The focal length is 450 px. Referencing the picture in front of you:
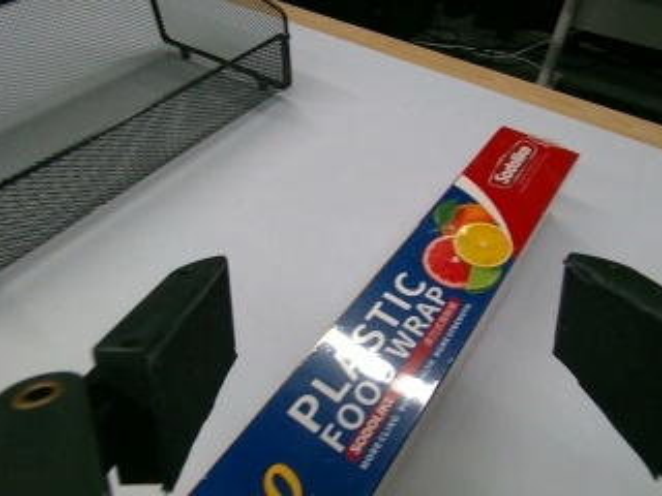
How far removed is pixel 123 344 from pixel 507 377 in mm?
217

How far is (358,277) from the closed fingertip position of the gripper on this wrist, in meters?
0.167

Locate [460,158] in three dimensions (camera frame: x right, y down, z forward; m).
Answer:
(0.103, -0.071, 0.352)

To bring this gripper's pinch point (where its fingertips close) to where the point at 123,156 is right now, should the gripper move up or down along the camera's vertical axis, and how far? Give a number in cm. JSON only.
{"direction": "up", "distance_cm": 7.0}

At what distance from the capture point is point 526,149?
0.269 m

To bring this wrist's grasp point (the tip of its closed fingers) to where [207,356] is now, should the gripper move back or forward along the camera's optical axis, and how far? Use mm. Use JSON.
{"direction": "back", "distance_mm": 27}

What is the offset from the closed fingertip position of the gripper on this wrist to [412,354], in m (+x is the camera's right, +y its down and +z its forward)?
(0.019, 0.035, 0.071)

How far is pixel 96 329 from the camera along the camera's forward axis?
0.258 m

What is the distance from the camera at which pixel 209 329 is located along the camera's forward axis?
8.5cm

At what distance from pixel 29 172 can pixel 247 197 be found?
0.420 ft

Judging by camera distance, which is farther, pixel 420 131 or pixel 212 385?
pixel 420 131

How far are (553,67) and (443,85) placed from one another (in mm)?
1426

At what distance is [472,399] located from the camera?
22.8 cm

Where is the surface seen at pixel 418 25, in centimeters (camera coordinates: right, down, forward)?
(40.8, -102.9, 205.3)

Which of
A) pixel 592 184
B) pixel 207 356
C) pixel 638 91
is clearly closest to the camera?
pixel 207 356

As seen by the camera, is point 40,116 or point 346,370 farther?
point 40,116

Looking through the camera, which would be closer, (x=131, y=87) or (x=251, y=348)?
(x=251, y=348)

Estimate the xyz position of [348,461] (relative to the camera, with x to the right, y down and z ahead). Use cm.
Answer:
(0.6, 7.5, 15.7)

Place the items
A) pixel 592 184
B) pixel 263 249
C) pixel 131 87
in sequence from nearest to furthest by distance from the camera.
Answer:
pixel 263 249, pixel 592 184, pixel 131 87

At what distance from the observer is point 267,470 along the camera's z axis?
156 mm

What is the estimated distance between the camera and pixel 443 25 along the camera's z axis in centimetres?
208.1

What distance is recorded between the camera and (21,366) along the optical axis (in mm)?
244

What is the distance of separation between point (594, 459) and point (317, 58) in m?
0.410

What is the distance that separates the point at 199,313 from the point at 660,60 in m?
2.081

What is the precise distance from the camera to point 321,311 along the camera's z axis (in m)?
0.263

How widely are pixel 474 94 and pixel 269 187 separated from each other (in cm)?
21.8

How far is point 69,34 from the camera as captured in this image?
472 millimetres
